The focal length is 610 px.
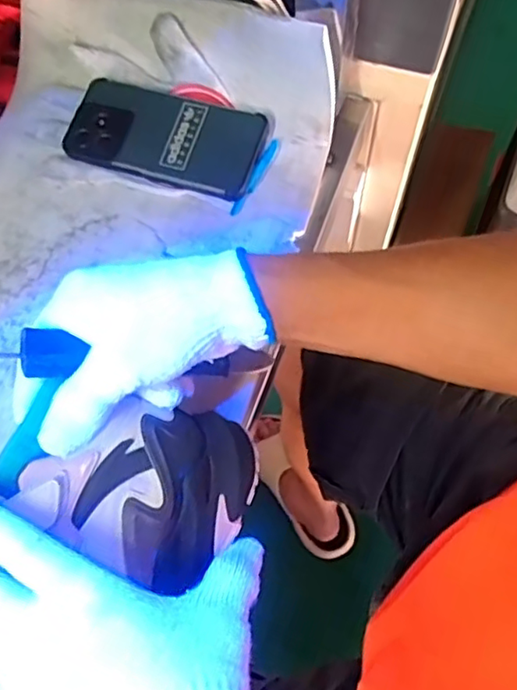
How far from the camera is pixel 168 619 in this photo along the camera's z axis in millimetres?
291

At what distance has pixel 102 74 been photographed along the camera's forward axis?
0.545 meters

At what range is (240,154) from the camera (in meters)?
0.507

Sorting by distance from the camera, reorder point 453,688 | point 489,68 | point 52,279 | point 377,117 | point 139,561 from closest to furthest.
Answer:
point 139,561 → point 453,688 → point 52,279 → point 377,117 → point 489,68

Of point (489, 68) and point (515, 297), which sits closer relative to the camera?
point (515, 297)

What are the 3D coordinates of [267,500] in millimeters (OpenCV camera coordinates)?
(15, 280, 1108)

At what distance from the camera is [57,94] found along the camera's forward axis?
54.8 centimetres

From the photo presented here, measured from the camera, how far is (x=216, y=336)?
0.347 metres

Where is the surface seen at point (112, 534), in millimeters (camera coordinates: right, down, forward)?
(-79, 103, 332)

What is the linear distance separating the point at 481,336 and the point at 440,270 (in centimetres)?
4.5

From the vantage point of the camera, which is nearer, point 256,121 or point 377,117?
point 256,121

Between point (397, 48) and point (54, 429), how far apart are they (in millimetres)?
405

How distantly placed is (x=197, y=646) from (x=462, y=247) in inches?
10.16

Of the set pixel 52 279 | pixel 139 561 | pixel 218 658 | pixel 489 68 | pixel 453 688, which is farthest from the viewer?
pixel 489 68

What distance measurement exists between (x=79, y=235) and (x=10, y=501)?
9.98 inches

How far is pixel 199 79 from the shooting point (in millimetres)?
528

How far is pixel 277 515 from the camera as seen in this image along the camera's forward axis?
1.104 metres

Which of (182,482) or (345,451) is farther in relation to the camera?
(345,451)

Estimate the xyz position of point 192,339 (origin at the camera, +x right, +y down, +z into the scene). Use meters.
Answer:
(-0.036, -0.003, 0.340)

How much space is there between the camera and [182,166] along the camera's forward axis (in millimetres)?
503

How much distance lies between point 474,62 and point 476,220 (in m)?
0.399

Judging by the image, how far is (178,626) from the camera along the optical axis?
29.0cm

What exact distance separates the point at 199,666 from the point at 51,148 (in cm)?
43.1
